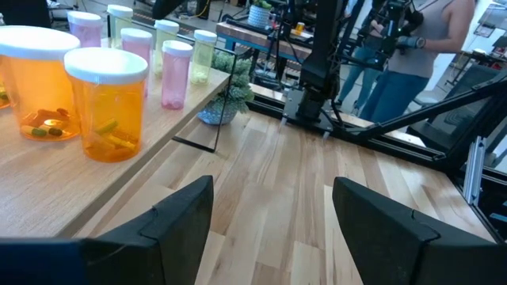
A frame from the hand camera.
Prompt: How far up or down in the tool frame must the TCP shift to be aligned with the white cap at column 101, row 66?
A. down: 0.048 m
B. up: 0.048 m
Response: B.

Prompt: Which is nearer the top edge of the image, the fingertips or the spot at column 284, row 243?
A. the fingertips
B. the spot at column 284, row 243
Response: A.

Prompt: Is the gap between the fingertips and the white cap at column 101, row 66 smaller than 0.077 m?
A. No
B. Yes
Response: A.

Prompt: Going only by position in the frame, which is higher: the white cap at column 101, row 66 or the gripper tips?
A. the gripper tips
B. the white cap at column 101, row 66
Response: B.

